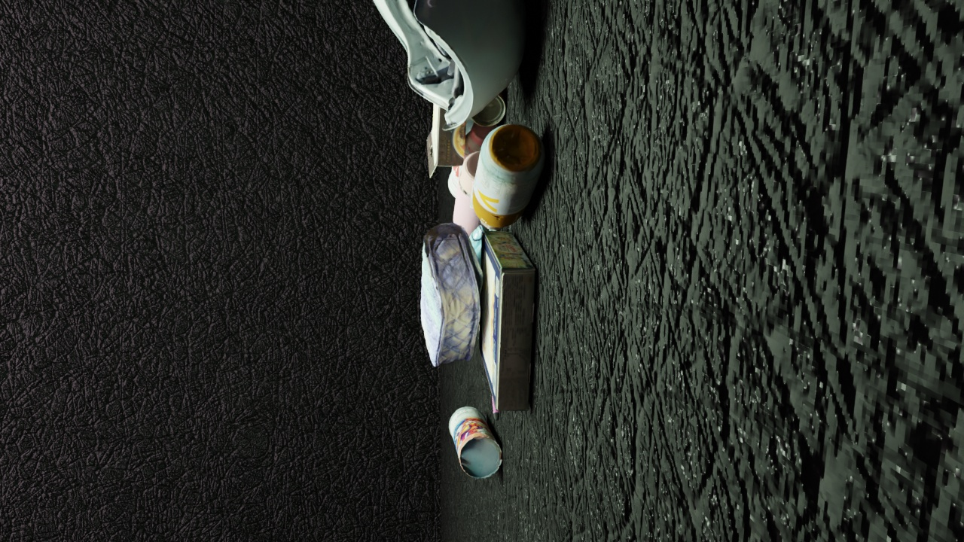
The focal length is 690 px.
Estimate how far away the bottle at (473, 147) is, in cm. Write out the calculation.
Edge pixels: (481, 126), (457, 197)
Actual size parallel to the image plane ≈ 12.3 cm
Apparent size = √((481 - 457)² + (197 - 126)²) = 75 px
Distance from the camera = focal length · actual size / apparent size = 690 · 12.3 / 75 = 113.2 cm
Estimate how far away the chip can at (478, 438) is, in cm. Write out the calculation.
Edge pixels: (464, 406), (487, 477)
Actual size parallel to the image plane ≈ 12.9 cm
Apparent size = √((487 - 464)² + (477 - 406)²) = 75 px
Distance from the camera = focal length · actual size / apparent size = 690 · 12.9 / 75 = 118.7 cm
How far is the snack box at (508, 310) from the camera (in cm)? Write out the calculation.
Edge pixels: (508, 232), (508, 410)
Actual size parallel to the image plane ≈ 22.7 cm
Apparent size = 410 - 232 = 178 px
Distance from the camera = focal length · actual size / apparent size = 690 · 22.7 / 178 = 88.0 cm
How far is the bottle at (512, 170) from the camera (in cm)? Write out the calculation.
Edge pixels: (518, 124), (496, 228)
Actual size parallel to the image plane ≈ 12.1 cm
Apparent size = √((518 - 496)² + (228 - 124)²) = 106 px
Distance from the camera = focal length · actual size / apparent size = 690 · 12.1 / 106 = 78.8 cm
